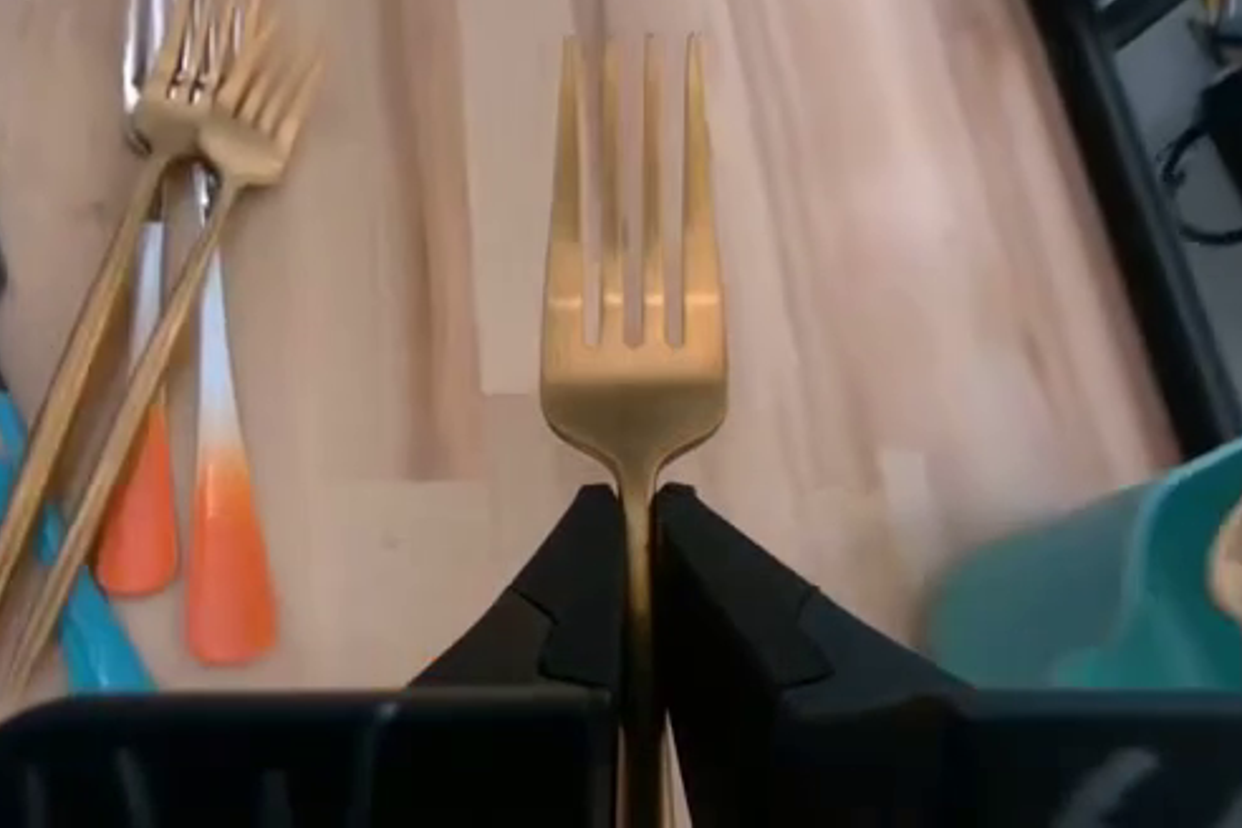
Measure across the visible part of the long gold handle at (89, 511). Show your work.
Real size ~ 13.6 cm
Edge pixels: (13, 691), (229, 185)
Size in pixels = sqrt((229 - 13)**2 + (691 - 185)**2) = 550 px
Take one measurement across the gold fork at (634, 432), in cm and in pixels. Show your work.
Real size ~ 2.3 cm
Edge pixels: (556, 432), (713, 432)
Size in pixels = 713 - 556 = 157 px
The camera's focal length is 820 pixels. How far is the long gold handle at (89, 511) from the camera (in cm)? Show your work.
Distance from the camera = focal length * real size / size in pixels = 820 * 13.6 / 550 = 20.3 cm
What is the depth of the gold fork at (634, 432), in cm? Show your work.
Distance from the camera = focal length * real size / size in pixels = 820 * 2.3 / 157 = 12.0 cm
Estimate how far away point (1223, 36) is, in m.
2.13
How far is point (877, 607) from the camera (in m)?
0.26
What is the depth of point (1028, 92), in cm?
38.2
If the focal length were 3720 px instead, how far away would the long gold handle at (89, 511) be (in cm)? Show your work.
Distance from the camera = focal length * real size / size in pixels = 3720 * 13.6 / 550 = 92.0 cm
